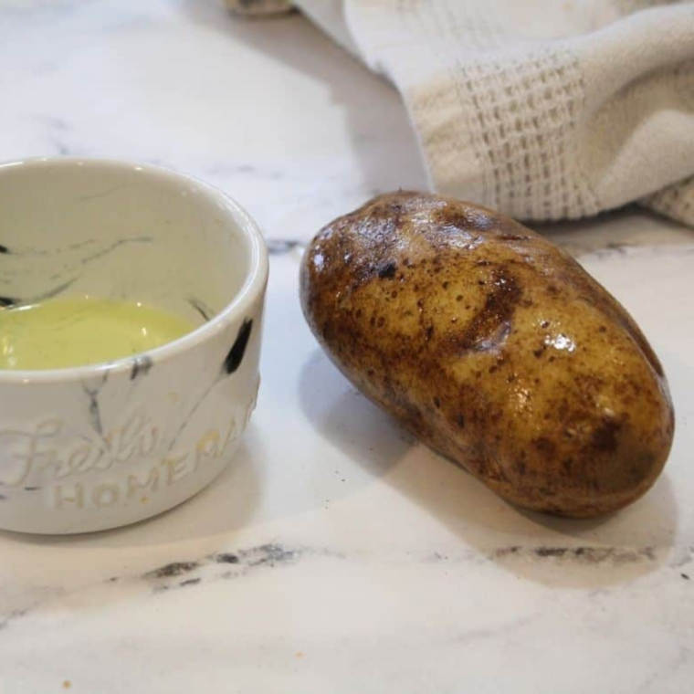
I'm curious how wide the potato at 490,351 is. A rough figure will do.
6 cm
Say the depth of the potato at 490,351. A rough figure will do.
40 cm
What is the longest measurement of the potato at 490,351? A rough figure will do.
11 cm
